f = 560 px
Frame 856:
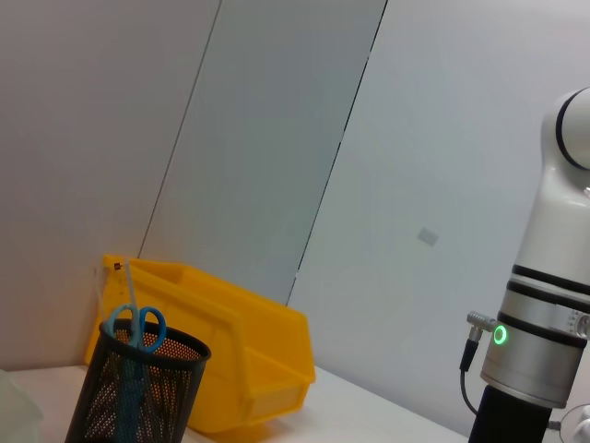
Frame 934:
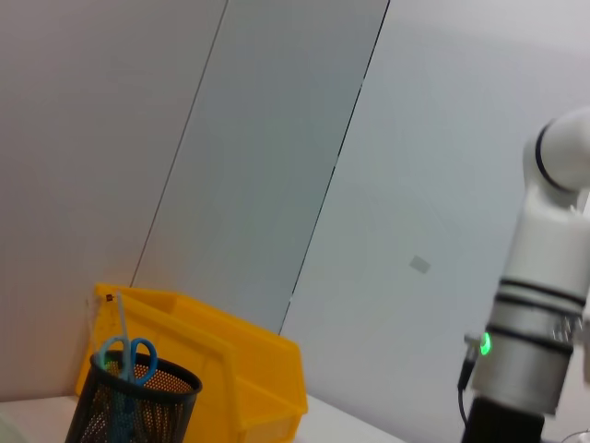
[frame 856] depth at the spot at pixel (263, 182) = 0.823 meters.
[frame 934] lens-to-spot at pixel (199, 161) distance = 0.689 meters.
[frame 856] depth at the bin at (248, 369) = 0.511 meters.
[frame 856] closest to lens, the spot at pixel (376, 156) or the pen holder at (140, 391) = The pen holder at (140, 391).
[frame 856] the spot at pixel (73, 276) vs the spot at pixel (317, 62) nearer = The spot at pixel (73, 276).
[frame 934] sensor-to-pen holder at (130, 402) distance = 0.372 meters.
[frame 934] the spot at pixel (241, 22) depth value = 0.686 meters.
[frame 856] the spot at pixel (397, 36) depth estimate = 0.974 meters.
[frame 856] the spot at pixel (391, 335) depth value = 0.918 meters.
